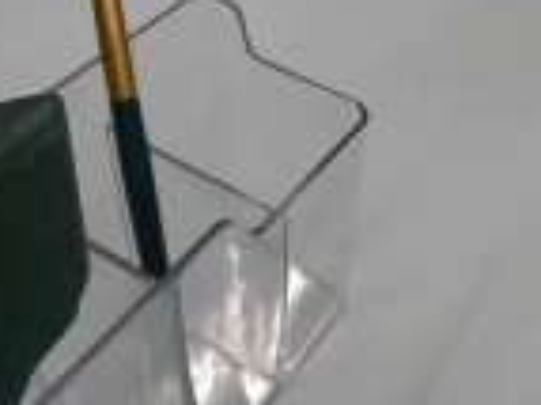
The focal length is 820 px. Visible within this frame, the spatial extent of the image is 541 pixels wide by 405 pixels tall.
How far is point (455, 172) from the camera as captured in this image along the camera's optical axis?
332 millimetres

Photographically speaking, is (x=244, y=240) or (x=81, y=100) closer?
(x=244, y=240)

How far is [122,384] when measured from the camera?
170 mm

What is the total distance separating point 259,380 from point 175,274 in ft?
0.263

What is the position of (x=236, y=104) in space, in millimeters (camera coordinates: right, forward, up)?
(-9, 254, 30)

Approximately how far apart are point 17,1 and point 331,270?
0.244 meters

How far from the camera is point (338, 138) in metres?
0.236

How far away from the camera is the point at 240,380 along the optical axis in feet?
0.740

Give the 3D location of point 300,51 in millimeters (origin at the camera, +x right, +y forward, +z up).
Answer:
(15, 388, 72)

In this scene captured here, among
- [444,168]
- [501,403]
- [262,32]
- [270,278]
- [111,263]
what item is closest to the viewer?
[111,263]

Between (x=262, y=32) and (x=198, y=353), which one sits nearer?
(x=198, y=353)

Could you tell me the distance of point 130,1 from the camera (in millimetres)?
417

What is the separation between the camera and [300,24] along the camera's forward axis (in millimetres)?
405

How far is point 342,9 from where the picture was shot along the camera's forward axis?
1.359 feet

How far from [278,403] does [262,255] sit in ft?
0.257

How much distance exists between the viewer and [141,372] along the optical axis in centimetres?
17.5

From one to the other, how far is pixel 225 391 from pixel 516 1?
0.954 feet
